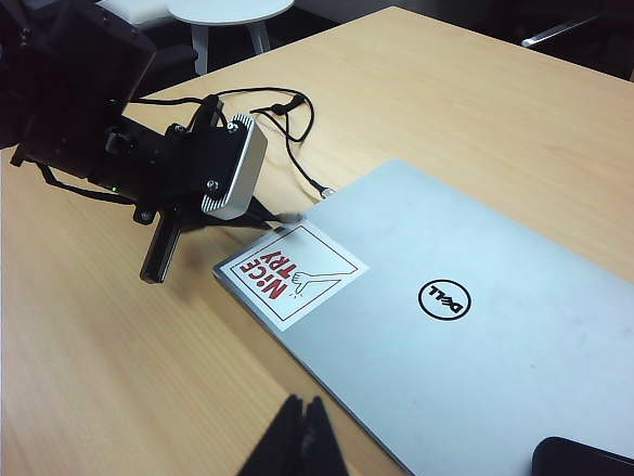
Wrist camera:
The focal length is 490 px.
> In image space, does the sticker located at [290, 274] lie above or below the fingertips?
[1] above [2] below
1
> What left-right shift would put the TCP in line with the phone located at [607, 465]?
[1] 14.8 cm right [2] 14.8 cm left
1
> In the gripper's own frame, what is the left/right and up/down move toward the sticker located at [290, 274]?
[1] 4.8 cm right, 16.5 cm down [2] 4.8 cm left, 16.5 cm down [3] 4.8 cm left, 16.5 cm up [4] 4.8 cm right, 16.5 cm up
2
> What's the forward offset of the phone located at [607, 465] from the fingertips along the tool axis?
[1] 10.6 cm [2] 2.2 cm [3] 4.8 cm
1
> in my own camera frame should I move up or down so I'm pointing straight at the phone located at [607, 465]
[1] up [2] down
2
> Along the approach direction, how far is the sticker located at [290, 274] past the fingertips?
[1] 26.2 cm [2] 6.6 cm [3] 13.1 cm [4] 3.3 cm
1
